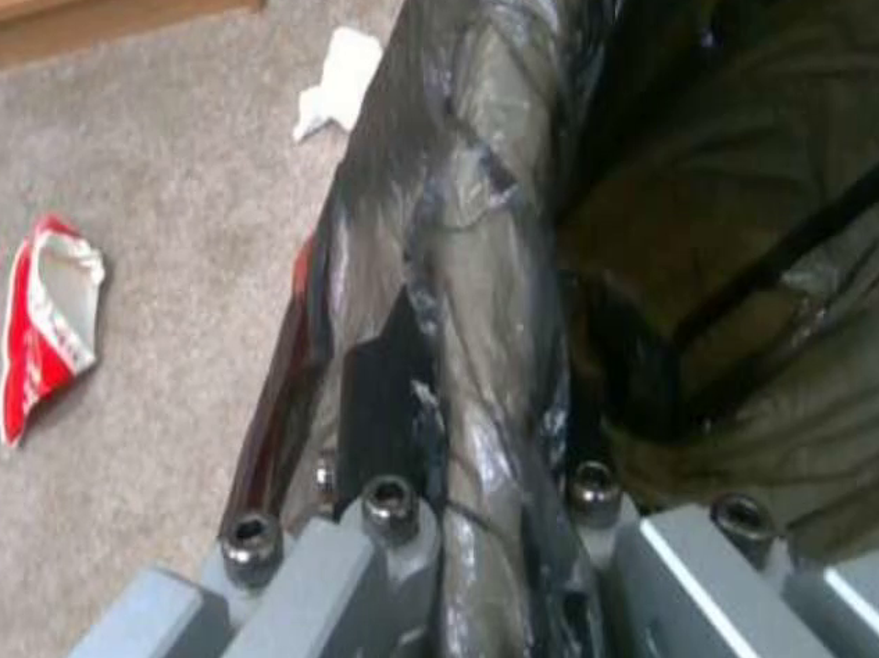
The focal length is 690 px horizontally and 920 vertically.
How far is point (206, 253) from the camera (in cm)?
65.8
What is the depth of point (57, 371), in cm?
58.9
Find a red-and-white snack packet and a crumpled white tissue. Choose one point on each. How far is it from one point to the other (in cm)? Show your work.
Red-and-white snack packet: at (43, 317), depth: about 58.4 cm
Crumpled white tissue: at (336, 82), depth: about 68.6 cm
Gap in the image plane: about 30.4 cm
Depth gap = 68.6 - 58.4 = 10.2 cm
Distance = sqrt(gap in the image plane^2 + depth gap^2) = sqrt(30.4^2 + 10.2^2) = 32.1 cm
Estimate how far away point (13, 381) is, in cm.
60.2
